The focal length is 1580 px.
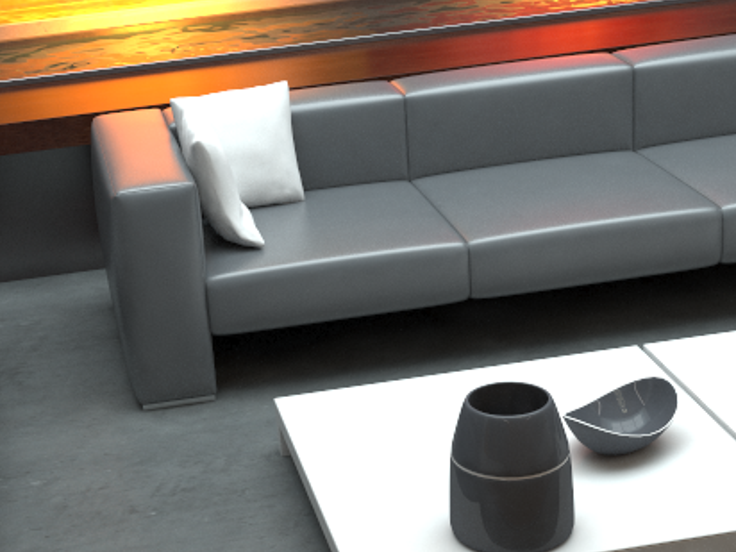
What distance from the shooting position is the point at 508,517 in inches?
130

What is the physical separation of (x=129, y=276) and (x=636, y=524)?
161 centimetres

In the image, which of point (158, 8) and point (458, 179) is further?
point (158, 8)

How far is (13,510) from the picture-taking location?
3.98 m

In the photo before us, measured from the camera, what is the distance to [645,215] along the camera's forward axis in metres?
4.64

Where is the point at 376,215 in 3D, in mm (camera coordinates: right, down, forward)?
(22, -181, 4782)

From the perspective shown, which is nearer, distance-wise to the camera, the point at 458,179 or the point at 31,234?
the point at 458,179

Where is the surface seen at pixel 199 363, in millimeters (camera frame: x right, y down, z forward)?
(-479, 248, 4464)

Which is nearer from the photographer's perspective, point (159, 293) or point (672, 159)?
point (159, 293)

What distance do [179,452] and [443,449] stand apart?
0.80 m

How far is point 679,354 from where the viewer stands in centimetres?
428

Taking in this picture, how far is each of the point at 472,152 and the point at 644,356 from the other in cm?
115

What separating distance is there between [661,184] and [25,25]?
2412mm

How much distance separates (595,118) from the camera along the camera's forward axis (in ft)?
17.2

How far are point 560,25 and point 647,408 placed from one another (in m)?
2.59

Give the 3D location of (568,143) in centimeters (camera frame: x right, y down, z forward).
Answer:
(65, -43, 524)

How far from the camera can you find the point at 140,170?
4417 millimetres

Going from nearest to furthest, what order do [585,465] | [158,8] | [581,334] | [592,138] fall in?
1. [585,465]
2. [581,334]
3. [592,138]
4. [158,8]

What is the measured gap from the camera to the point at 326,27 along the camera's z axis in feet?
19.9

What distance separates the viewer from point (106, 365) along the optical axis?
15.8 feet

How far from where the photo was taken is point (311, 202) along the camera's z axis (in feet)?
16.2

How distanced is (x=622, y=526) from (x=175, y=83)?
2847mm

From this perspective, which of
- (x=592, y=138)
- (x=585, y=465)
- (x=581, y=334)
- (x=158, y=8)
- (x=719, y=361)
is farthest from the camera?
(x=158, y=8)
